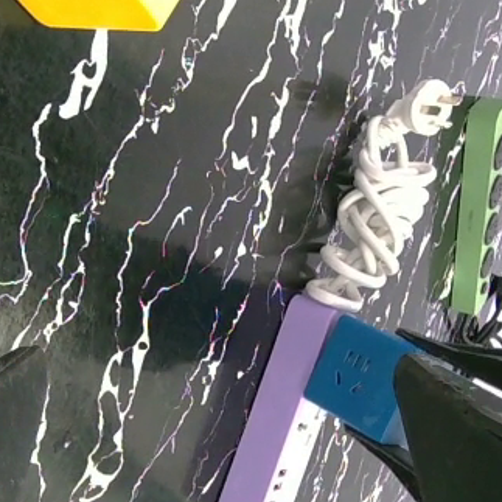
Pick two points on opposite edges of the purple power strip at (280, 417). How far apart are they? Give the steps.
Real size ≈ 4.5 cm
Edges: (253, 408), (316, 430)
Size in pixels = √((316 - 253)² + (430 - 408)²) = 67 px
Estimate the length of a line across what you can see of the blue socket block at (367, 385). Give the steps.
Real size ≈ 6.0 cm
Edges: (350, 427), (390, 334)
Size in pixels = √((390 - 350)² + (427 - 334)²) = 101 px
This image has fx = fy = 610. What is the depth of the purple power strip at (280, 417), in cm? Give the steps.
Depth = focal length · real size / size in pixels = 610 · 4.5 / 67 = 41.0 cm
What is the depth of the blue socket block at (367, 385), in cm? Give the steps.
Depth = focal length · real size / size in pixels = 610 · 6.0 / 101 = 36.2 cm
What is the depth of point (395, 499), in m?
0.76
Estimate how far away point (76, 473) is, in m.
0.28
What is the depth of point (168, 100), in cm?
26.4
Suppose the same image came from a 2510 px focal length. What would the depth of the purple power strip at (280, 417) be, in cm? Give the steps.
Depth = focal length · real size / size in pixels = 2510 · 4.5 / 67 = 168.6 cm
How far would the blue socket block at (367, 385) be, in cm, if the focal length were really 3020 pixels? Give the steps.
Depth = focal length · real size / size in pixels = 3020 · 6.0 / 101 = 179.4 cm
